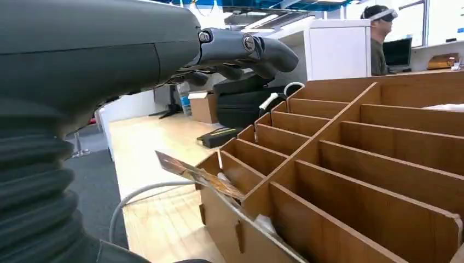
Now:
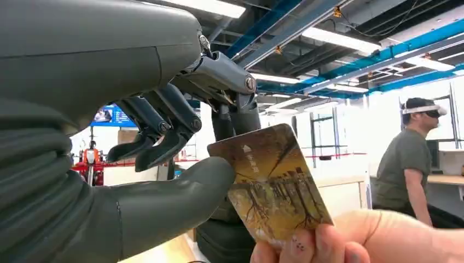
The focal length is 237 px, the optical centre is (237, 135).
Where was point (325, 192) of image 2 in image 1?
[341, 32]
